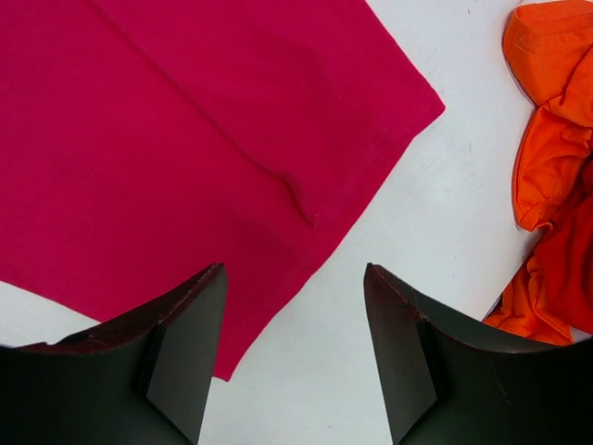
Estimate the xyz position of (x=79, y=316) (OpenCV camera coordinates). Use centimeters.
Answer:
(-15.0, 6.7, 25.4)

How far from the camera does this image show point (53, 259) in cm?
23.7

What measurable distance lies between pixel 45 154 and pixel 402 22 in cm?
28.2

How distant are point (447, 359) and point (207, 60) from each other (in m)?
0.239

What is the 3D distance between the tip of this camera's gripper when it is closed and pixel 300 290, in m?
0.178

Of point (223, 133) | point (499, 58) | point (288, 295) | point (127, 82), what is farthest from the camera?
point (499, 58)

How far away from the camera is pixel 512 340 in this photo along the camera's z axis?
2.77 inches

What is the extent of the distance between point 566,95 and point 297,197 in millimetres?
305

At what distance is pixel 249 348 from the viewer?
316 mm

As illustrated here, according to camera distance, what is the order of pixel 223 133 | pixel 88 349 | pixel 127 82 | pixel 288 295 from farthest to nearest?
pixel 288 295, pixel 223 133, pixel 127 82, pixel 88 349

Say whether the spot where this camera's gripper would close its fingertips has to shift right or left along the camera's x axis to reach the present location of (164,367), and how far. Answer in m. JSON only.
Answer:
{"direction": "left", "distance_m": 0.030}

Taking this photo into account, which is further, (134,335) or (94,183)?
(94,183)

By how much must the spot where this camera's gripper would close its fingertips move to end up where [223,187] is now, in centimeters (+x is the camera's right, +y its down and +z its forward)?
(-5.2, -4.5, 12.3)

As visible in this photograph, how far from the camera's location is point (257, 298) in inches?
12.02

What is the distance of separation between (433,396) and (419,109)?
28.9 centimetres

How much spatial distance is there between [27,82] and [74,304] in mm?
144

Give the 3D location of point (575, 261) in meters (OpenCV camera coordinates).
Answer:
(0.300, 0.043, 0.383)

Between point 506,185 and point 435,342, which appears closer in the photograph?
point 435,342

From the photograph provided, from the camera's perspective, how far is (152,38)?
230 millimetres

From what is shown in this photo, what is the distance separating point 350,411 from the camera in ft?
1.261

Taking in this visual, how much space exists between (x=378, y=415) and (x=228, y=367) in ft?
0.656

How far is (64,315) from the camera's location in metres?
0.250

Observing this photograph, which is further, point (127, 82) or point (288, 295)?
point (288, 295)

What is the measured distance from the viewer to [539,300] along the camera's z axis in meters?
0.413

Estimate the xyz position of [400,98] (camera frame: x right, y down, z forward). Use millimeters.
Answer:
(92, -104, 310)

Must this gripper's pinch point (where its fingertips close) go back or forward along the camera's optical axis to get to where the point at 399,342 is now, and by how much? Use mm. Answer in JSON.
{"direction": "back", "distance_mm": 51}

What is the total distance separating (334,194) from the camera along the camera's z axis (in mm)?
304
